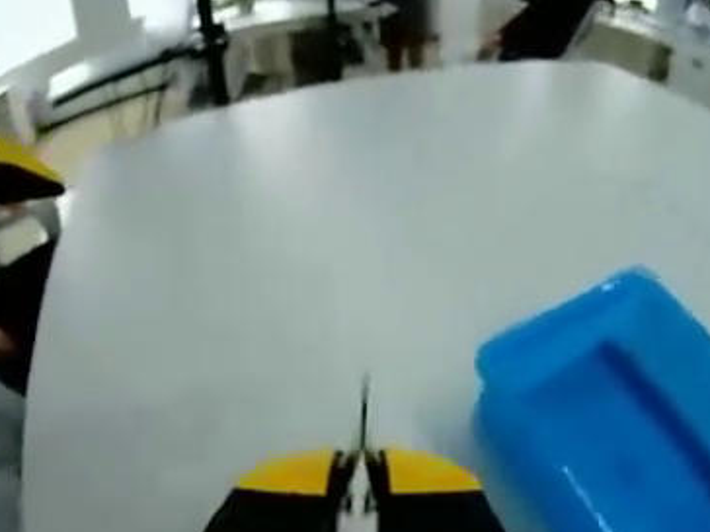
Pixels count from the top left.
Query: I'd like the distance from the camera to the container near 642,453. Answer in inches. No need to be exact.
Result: Approximately 7 in.
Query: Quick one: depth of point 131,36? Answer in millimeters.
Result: Approximately 2875 mm.
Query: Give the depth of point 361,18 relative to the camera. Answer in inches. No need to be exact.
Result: Approximately 70 in.
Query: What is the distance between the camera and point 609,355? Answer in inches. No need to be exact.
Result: Approximately 8 in.
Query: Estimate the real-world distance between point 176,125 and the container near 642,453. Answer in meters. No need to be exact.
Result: Approximately 0.67 m.
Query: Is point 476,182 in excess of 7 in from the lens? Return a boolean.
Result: True
